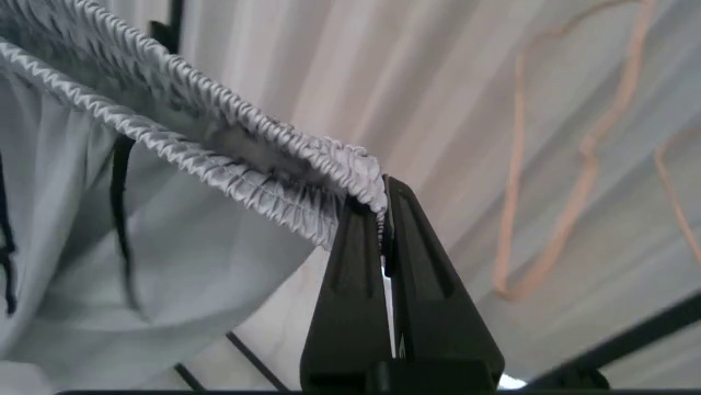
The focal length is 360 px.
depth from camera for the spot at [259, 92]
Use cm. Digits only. 131.8
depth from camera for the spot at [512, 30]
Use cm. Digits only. 82.2
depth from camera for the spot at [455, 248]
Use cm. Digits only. 111.9
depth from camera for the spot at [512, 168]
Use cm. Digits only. 94.2
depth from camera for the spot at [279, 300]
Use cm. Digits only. 111.4
